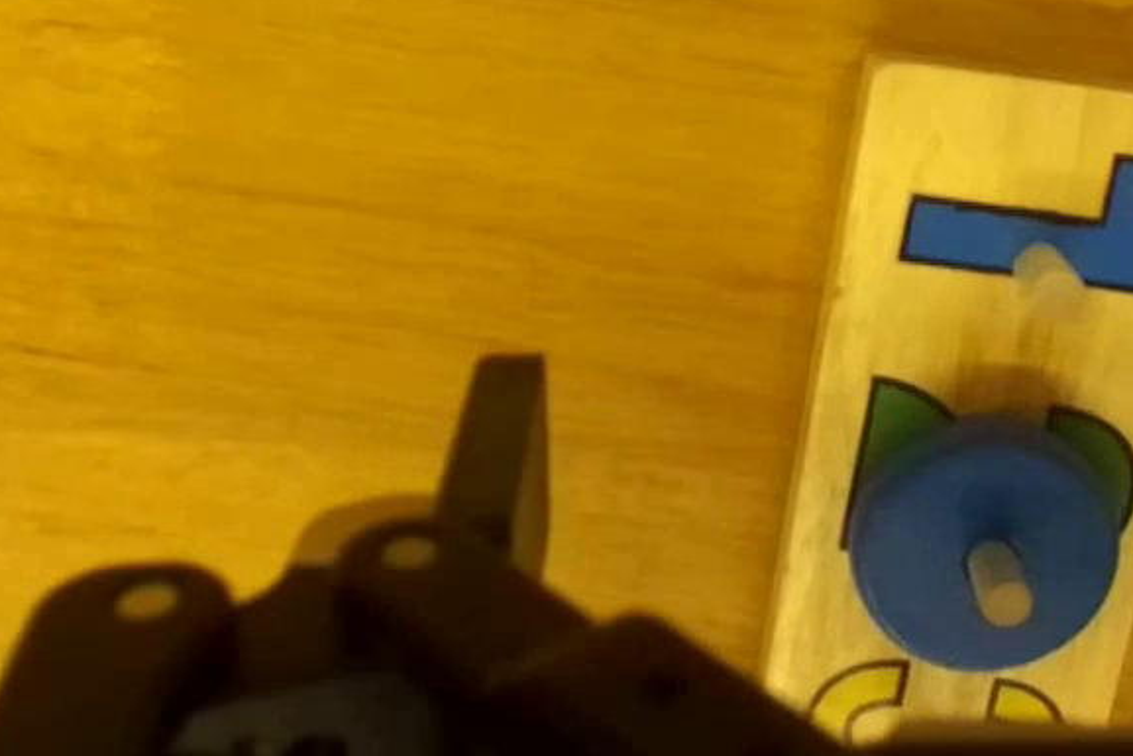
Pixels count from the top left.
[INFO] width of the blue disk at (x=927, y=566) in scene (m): 0.039
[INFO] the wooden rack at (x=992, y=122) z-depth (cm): 20.3
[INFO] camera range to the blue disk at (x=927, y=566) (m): 0.212
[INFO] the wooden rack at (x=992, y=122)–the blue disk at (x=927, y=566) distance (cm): 6.6
